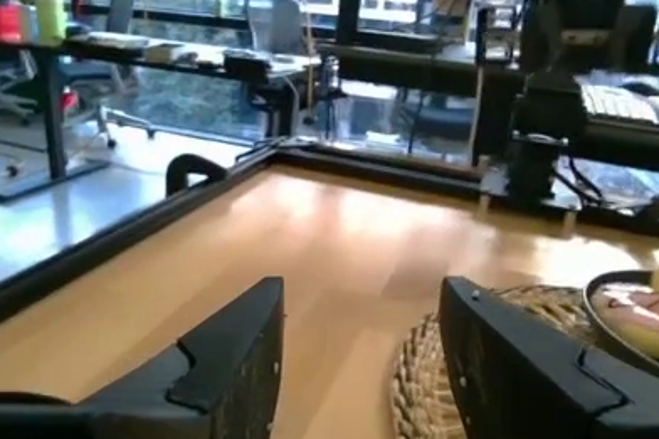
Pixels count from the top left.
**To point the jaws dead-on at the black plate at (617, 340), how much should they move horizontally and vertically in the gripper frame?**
20.2 centimetres to the right and 16.6 centimetres down

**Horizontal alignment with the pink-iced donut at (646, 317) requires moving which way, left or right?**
right

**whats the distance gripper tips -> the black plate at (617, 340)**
35.0 centimetres

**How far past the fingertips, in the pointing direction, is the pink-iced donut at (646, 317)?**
24.9 centimetres

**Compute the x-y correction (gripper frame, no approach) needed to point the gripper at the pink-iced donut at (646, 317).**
23.0 centimetres to the right and 15.7 centimetres down

